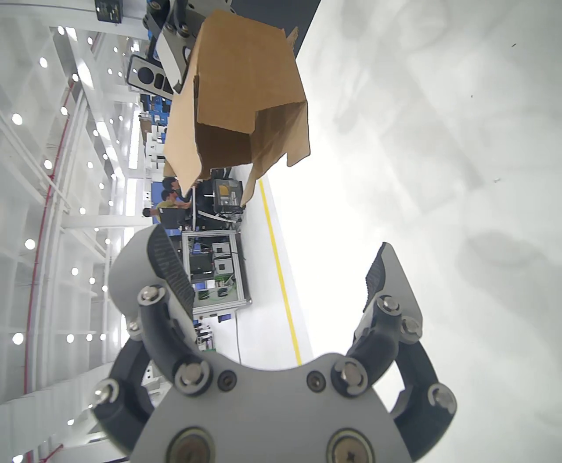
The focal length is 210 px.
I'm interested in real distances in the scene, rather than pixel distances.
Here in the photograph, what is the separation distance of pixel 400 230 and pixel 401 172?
82 mm

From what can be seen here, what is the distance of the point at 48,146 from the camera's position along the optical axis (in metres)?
4.465

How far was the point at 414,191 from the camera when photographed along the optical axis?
272 mm

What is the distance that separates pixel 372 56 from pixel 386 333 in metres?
0.403

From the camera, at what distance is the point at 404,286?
93 mm

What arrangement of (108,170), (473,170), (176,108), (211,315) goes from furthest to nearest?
(108,170) > (211,315) > (473,170) > (176,108)

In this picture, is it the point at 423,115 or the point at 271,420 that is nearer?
the point at 271,420

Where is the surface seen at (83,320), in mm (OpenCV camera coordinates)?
(-4569, 2074, 4738)

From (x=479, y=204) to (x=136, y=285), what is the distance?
0.302 metres

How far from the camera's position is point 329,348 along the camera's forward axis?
45.1 cm

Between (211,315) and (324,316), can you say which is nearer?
(324,316)

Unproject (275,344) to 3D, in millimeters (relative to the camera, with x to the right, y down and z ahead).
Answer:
(25, 1238, 2324)

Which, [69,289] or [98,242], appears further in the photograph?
[98,242]

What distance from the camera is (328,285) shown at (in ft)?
1.469

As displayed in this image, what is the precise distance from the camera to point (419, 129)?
0.845 ft

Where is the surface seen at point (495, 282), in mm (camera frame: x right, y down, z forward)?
(225, 49, 197)

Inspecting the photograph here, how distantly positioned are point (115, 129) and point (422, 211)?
26.723ft

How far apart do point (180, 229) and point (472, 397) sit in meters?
3.442

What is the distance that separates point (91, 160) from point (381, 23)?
7304 millimetres

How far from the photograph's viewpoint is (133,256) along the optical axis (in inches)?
3.43

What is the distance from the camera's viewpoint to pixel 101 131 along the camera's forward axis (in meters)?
5.656

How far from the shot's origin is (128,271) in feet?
0.274

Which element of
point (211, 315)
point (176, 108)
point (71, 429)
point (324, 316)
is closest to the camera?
point (176, 108)
